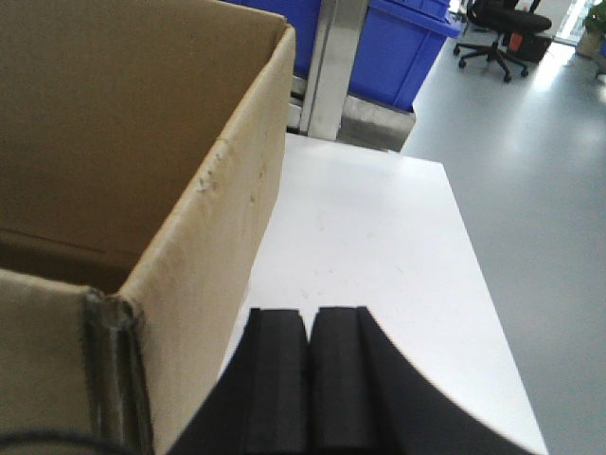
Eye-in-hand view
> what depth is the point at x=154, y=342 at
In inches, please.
5 inches
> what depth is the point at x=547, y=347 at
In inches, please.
59 inches
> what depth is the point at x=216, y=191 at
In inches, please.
7 inches
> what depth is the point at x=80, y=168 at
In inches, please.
15 inches
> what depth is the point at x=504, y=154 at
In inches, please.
103 inches
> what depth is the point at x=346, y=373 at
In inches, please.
3 inches
